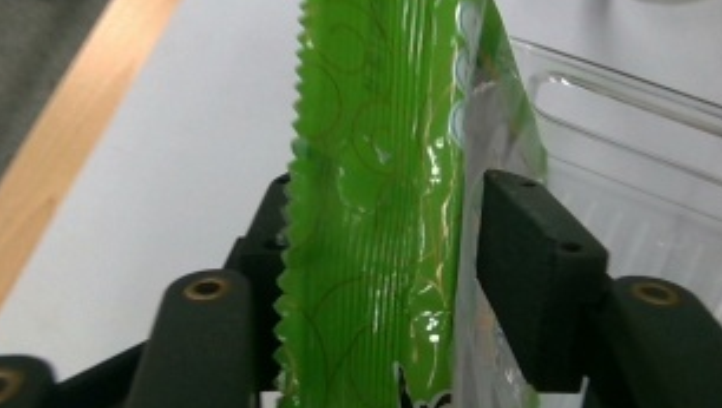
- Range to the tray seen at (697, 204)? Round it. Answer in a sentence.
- The camera is 20cm from the tray seen at (697, 204).
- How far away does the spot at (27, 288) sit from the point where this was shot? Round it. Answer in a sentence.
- It's about 26cm away.
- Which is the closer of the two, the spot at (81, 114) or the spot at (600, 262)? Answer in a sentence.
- The spot at (600, 262) is closer.
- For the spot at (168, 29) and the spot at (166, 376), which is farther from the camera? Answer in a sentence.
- That would be the spot at (168, 29).
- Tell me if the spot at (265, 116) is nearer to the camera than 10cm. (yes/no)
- no
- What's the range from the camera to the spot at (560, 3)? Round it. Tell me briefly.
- Roughly 24cm from the viewpoint.
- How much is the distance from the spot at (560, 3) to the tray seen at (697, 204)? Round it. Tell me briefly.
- About 11cm apart.
